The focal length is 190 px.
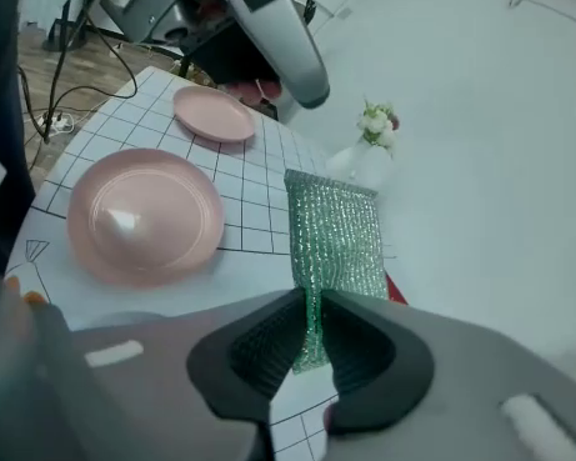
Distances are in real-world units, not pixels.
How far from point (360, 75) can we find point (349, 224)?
4.680ft

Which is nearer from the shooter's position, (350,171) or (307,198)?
(307,198)

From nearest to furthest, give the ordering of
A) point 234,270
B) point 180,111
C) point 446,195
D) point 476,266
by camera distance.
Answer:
point 234,270, point 180,111, point 476,266, point 446,195

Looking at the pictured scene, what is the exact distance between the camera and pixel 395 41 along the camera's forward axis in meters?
0.72

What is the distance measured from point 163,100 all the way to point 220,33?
1.494 feet

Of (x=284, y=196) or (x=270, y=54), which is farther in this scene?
(x=284, y=196)

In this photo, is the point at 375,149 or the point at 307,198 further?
the point at 375,149

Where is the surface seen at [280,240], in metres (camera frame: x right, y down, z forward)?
(-0.016, 0.022, 0.414)

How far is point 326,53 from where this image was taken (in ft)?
4.51

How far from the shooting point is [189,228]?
30.6 cm

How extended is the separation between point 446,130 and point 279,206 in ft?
2.46

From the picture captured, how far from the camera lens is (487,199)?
0.43 meters

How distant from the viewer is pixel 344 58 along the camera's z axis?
3.738 ft

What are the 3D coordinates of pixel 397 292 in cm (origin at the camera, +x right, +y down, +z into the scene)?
(30.8, 18.9, 48.7)

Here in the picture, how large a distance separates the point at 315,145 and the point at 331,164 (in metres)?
0.17

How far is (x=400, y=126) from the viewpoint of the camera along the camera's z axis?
729 millimetres

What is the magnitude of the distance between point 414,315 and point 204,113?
0.60m

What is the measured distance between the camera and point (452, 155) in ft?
1.73

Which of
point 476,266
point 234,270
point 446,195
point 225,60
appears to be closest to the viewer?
point 225,60

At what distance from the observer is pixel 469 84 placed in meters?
0.43

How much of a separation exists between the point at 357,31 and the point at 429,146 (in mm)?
1418

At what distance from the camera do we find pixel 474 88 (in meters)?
0.41

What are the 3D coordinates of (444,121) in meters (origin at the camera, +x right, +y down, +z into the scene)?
(0.649, -0.436, 0.546)
